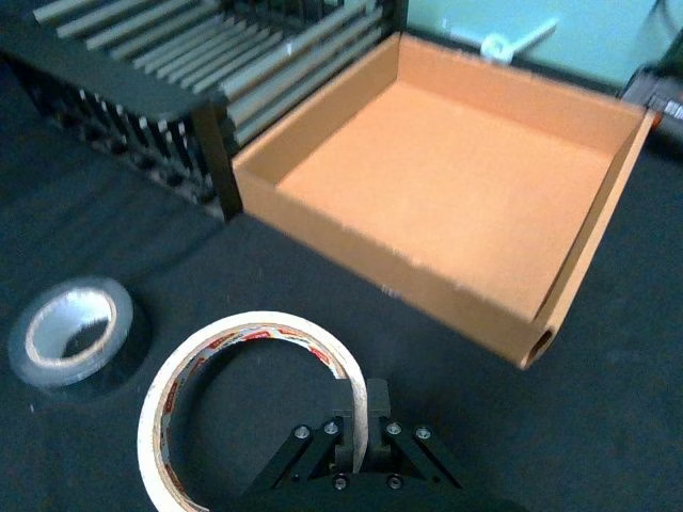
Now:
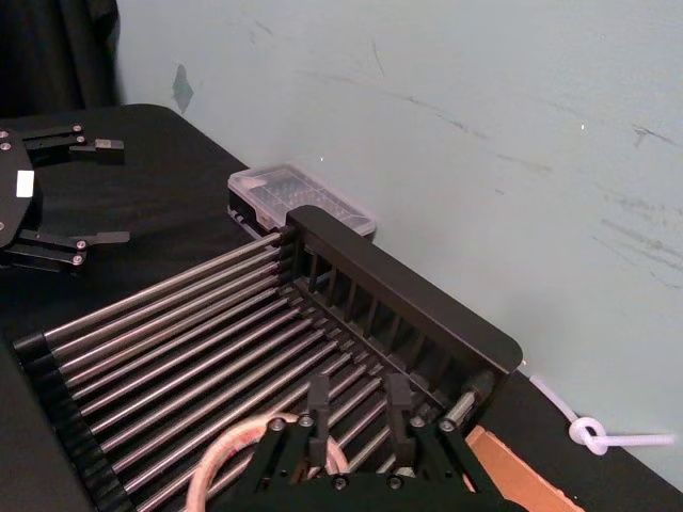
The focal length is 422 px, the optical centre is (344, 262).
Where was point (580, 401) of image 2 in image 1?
[489, 30]
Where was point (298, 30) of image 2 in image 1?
out of view
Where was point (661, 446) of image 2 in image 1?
[549, 33]
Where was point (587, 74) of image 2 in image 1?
out of view
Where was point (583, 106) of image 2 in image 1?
out of view
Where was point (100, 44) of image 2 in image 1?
out of view
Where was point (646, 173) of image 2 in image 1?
out of view
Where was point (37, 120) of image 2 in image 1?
out of view
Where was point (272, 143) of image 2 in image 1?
out of view
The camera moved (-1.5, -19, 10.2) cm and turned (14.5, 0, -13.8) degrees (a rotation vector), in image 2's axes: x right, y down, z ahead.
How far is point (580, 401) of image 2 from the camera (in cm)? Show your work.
In image 1: (489, 30)
Lens distortion: small
With the camera's turn undone = (489, 30) rotated by (-14.5, 0, 13.8) degrees = (511, 190)
Parallax in y = 190 - 401 = -211 px
Pixels from centre = 190 - 262 = -72 px
Depth = (focal length * move down - pixels from centre * move ahead) / parallax = (422 * (-19) - (-72) * 10.2) / (-211) = (-8018 - (-734.4)) / (-211) = -7283.6 / (-211) = 34.5 cm
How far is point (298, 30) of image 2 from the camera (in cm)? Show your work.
In image 1: out of view, so can't triangulate
Depth: about 42.9 cm
